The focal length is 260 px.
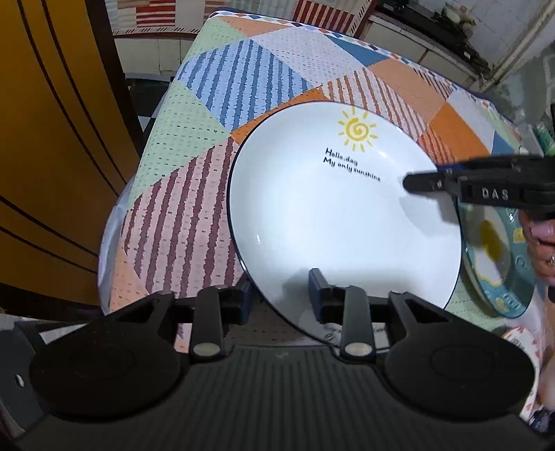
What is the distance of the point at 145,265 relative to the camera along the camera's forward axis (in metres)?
0.157

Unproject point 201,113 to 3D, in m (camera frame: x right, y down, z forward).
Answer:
(-0.071, -0.091, 0.216)

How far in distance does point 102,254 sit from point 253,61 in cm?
39.5

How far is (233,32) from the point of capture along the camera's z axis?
0.932 ft

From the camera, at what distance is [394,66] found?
345 mm

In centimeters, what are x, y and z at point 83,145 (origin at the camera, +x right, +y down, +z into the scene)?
(-28.8, -9.9, 28.8)

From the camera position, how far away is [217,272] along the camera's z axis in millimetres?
167

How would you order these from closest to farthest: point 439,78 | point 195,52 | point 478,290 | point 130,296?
point 130,296
point 478,290
point 195,52
point 439,78

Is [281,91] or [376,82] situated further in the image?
[376,82]

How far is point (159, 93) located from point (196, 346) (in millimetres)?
1378

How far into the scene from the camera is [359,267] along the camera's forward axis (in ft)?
0.590

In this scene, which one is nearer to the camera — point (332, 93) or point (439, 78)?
point (332, 93)

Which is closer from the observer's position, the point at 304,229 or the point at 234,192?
the point at 234,192

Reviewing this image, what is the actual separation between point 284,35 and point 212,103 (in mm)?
184

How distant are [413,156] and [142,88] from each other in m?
1.383

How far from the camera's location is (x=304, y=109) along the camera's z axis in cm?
20.4

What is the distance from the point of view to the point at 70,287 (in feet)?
0.898

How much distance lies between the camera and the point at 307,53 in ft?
0.966

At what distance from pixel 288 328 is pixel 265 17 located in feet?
1.376

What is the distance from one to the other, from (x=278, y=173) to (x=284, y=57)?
185 mm

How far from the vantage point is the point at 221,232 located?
17.9 centimetres

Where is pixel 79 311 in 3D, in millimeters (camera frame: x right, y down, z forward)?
(-301, 147, 281)

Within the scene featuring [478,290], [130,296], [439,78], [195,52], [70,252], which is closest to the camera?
[130,296]
